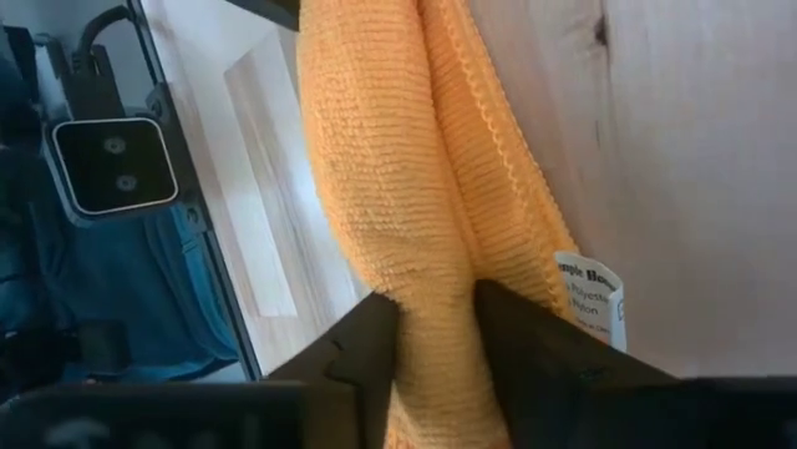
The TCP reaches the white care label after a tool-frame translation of 2.9cm to the right, 1.5cm up and 2.5cm back.
